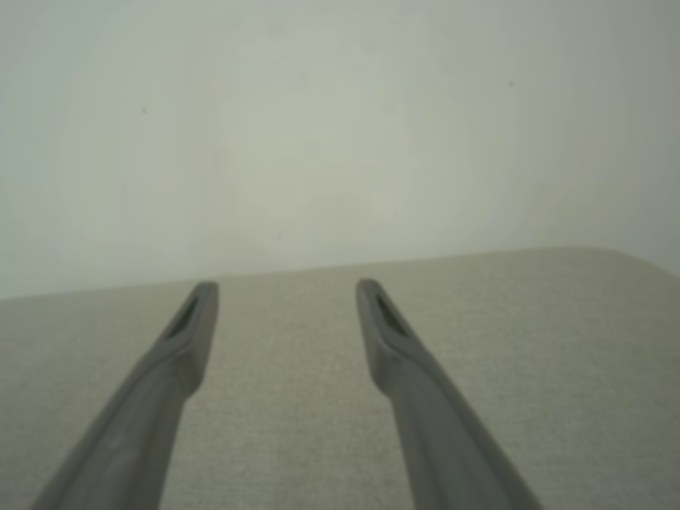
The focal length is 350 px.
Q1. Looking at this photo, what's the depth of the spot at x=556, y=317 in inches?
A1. Approximately 12.9 inches.

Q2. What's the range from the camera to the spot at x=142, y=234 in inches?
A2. Approximately 25.0 inches.

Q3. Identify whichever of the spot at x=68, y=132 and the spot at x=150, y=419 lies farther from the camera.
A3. The spot at x=68, y=132.

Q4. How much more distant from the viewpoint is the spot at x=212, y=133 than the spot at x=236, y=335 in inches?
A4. Approximately 9.5 inches.

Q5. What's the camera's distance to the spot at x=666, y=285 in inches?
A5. Approximately 14.9 inches.

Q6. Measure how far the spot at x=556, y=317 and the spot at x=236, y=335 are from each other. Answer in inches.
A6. Approximately 11.7 inches.

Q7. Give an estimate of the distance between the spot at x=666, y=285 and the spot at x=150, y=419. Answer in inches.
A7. Approximately 19.3 inches.

